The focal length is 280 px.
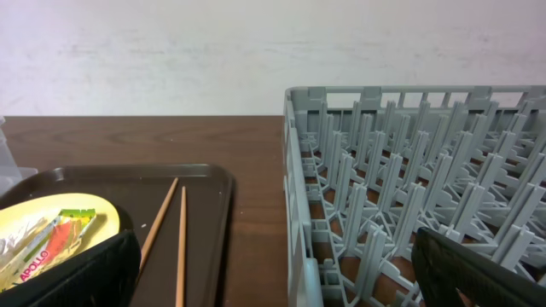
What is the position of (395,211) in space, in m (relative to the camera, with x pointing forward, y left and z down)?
(0.329, -0.149, 0.070)

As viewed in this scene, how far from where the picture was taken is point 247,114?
2.025ft

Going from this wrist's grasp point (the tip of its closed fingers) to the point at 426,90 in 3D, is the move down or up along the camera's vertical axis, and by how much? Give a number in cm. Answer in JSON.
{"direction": "up", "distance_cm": 13.6}

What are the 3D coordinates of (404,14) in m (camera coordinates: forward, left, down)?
(0.515, -0.252, -0.257)

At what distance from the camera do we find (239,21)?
525 mm

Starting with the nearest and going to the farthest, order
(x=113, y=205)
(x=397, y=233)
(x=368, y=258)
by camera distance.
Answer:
(x=368, y=258) → (x=397, y=233) → (x=113, y=205)

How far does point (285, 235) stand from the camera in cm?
31.9

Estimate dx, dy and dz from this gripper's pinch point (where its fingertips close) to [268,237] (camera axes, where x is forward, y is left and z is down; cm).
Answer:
(22.2, 0.2, 6.3)

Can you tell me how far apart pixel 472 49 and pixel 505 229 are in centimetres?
42.0

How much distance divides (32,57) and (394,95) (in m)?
0.717

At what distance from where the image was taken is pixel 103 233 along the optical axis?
0.306 m

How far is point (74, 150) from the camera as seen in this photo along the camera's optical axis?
0.491 meters

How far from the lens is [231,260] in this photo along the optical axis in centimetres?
29.0

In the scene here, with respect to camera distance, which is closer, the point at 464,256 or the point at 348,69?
the point at 464,256

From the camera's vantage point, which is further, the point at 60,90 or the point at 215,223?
the point at 60,90

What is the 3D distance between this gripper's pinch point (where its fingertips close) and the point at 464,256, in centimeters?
5.6

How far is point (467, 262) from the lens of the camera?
0.227 feet

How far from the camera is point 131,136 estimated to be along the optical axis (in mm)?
535

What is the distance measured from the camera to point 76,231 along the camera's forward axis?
307 millimetres

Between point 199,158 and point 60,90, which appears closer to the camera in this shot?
point 199,158

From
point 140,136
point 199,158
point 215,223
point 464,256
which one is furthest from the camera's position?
point 140,136

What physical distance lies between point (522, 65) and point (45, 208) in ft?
2.801

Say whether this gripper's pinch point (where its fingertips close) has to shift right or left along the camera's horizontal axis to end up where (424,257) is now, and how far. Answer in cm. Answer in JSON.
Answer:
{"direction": "right", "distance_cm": 4.7}

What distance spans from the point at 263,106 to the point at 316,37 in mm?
176

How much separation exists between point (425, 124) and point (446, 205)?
16.8 centimetres

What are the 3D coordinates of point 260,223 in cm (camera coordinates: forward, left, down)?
(33.5, 1.2, 8.7)

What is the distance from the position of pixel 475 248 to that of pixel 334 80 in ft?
1.306
